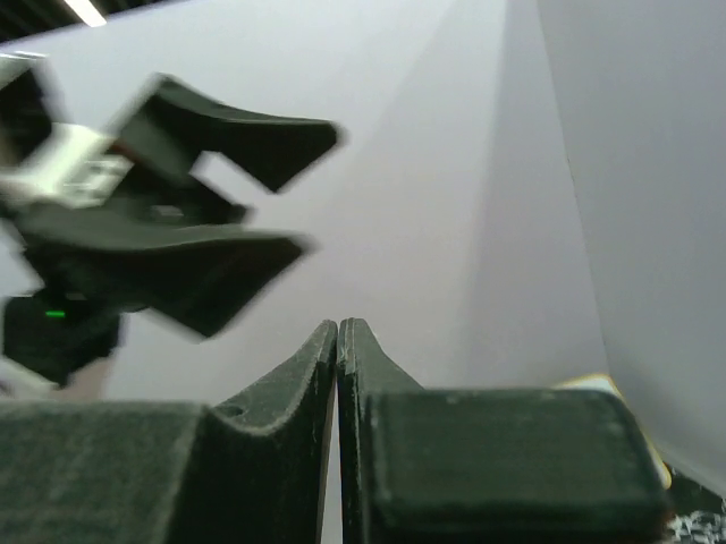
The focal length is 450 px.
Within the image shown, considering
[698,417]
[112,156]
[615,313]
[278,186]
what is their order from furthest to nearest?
[615,313], [698,417], [278,186], [112,156]

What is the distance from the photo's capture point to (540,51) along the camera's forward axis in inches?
29.28

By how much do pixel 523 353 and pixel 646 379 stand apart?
21.6 cm

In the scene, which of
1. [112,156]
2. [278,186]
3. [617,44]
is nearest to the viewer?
[112,156]

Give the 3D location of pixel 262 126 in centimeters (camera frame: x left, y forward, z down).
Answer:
(6.1, 26.6, -9.0)

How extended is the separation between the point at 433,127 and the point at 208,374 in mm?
560

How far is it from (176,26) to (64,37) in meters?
0.158

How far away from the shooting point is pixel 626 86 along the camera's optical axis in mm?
630

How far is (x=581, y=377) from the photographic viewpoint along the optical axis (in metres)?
0.853

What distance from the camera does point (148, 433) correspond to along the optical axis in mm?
36

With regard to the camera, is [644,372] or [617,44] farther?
[644,372]

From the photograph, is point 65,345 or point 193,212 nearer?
point 193,212

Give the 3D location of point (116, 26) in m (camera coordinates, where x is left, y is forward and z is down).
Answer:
(0.360, 0.642, -0.363)

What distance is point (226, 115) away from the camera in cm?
26.9

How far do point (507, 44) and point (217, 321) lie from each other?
71.4 cm

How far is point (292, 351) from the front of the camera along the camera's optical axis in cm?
77.0

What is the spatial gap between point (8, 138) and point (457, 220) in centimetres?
65.4

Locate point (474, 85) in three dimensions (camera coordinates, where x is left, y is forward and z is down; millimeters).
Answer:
(-184, 735, -316)

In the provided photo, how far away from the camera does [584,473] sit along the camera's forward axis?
36 millimetres

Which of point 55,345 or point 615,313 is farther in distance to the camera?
point 615,313

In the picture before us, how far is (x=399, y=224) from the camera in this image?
0.761 meters

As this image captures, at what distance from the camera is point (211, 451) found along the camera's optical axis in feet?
0.127

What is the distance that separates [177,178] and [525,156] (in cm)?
66.2
